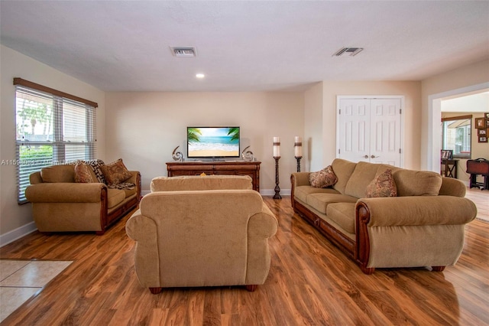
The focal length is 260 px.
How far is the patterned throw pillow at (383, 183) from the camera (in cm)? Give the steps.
Edge pixels: (365, 191), (397, 191)
True size ≈ 31.8 cm
Size in pixels = 397 - 365 = 32 px
Depth = focal length · true size / size in pixels = 260 · 31.8 / 32 = 258.4 cm
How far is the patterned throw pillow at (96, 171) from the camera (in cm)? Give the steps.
Edge pixels: (97, 159), (99, 182)
True size ≈ 37.8 cm
Size in pixels = √((99 - 97)² + (182 - 159)²) = 23 px
Depth = focal length · true size / size in pixels = 260 · 37.8 / 23 = 427.3 cm
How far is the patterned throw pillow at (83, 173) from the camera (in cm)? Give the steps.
Edge pixels: (83, 161), (83, 183)
True size ≈ 30.0 cm
Size in pixels = 183 - 161 = 22 px
Depth = focal length · true size / size in pixels = 260 · 30.0 / 22 = 354.5 cm
